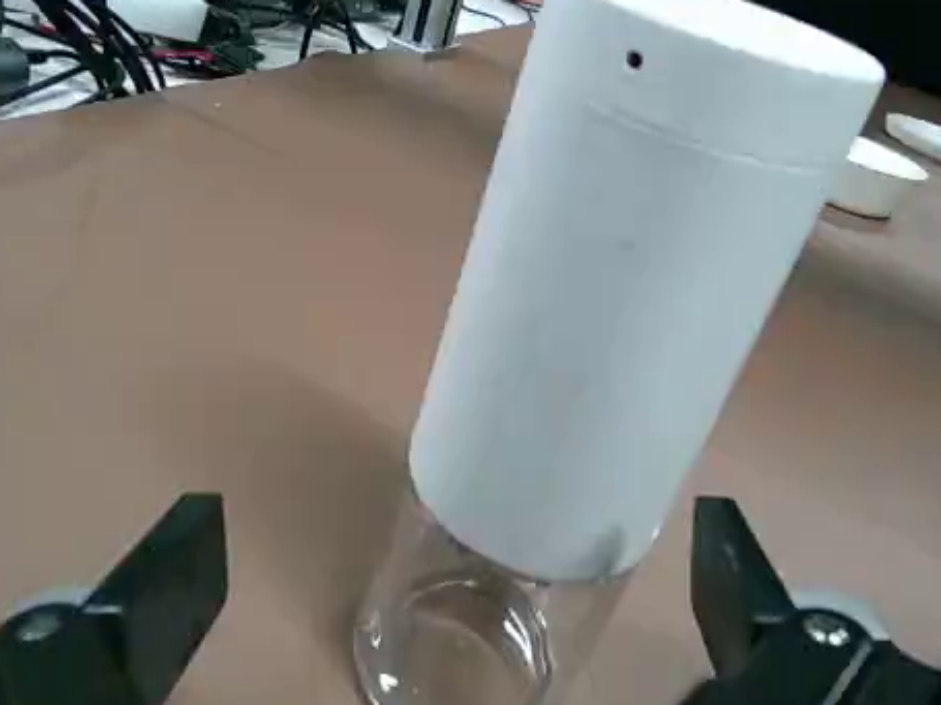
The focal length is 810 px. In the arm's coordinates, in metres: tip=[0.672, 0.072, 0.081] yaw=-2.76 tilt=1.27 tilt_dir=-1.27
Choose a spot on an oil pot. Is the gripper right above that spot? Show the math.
Oil pot: pixel (638, 257)
Going straight down, the gripper lands at: (463, 507)
Error right in the image ~ 0.014 m
Error up in the image ~ -0.002 m
Image right, in the arm's axes = (cos(yaw), sin(yaw)) = (cos(-2.76), sin(-2.76)) = (-0.928, -0.372)
Image up, in the arm's axes = (-sin(yaw), cos(yaw)) = (0.372, -0.928)
Move = error right * image right + error up * image up = 0.014 * (-0.928, -0.372) + (-0.002) * (0.372, -0.928) = (-0.014, -0.003) m
Goal = tip + move = (0.672, 0.072) + (-0.014, -0.003) = (0.658, 0.069) m
Length of the move = sqrt((-0.014)**2 + (-0.003)**2) = 0.014 m
Lined up (within 0.02 m)? 0.014 < 0.02, so yes
